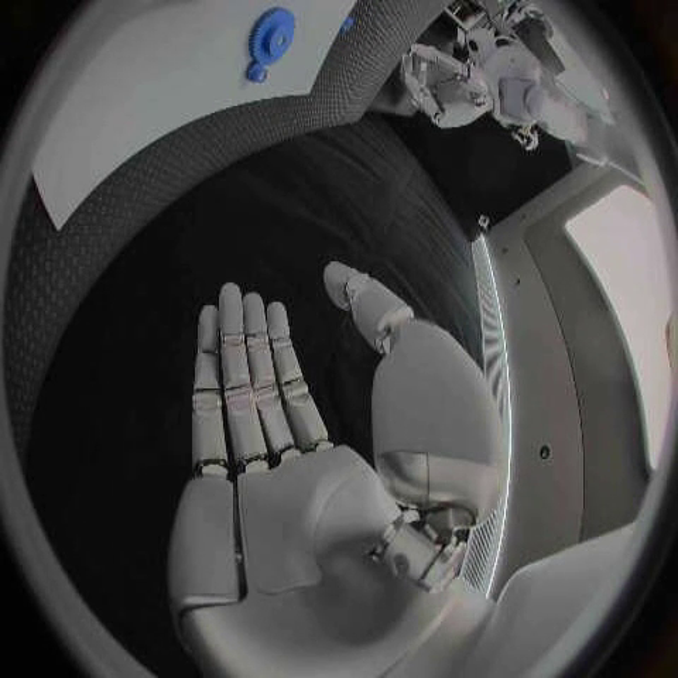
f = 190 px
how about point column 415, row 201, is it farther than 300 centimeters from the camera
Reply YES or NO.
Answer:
NO
